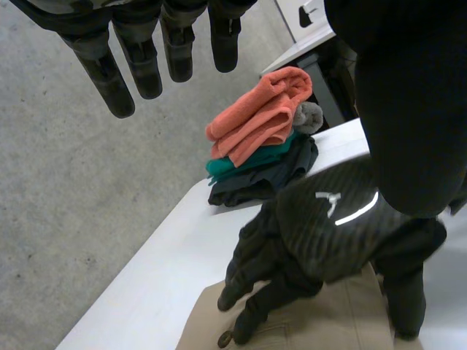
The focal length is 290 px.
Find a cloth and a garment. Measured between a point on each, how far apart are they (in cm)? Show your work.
Cloth: pixel (258, 119), depth ~ 54.5 cm
Garment: pixel (221, 168), depth ~ 64.9 cm
Gap across the image ~ 11.6 cm
Depth gap = 64.9 - 54.5 = 10.4 cm
Straight-line distance = sqrt(gap across the image**2 + depth gap**2) = sqrt(11.6**2 + 10.4**2) = 15.6 cm
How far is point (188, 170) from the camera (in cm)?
100.6
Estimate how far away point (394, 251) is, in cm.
17.4
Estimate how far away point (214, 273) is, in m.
0.468
